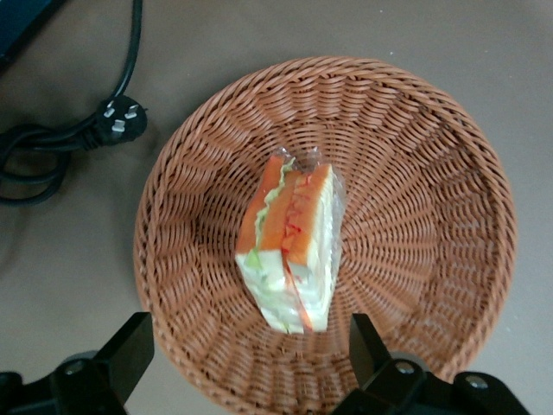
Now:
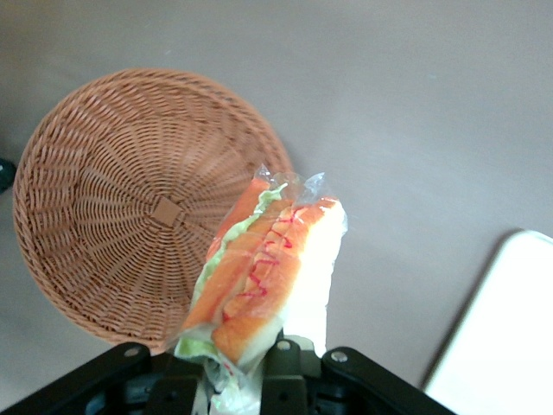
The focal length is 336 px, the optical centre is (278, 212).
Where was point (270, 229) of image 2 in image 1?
moved
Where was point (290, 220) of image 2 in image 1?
moved
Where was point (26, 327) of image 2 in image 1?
[73, 324]
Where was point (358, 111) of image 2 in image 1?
out of view
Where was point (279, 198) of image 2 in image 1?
moved
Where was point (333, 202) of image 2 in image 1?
moved
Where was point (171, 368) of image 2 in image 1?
on the gripper
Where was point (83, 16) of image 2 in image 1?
out of view
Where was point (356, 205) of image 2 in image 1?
[522, 306]
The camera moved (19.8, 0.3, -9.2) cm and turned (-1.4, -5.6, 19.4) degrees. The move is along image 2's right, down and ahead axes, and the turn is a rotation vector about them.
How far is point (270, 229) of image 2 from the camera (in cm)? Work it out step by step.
Same point in image 1: it moved, so can't triangulate
Depth by eye ≈ 15.1 cm
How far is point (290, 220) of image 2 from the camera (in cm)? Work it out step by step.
Same point in image 1: it moved, so can't triangulate
Depth by eye ≈ 15.8 cm
